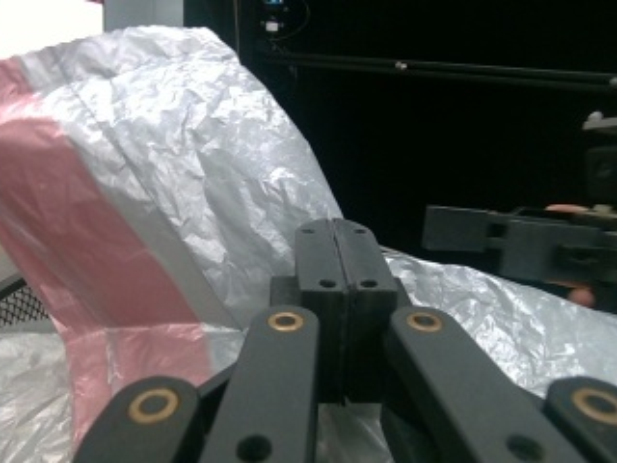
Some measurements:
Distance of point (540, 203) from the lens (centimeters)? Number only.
105.8
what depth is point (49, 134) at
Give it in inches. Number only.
4.6
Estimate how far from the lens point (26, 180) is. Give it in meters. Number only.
0.115
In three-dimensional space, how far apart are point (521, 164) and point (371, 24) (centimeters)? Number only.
58.9
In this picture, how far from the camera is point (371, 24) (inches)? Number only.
48.6
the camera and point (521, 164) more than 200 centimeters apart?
No
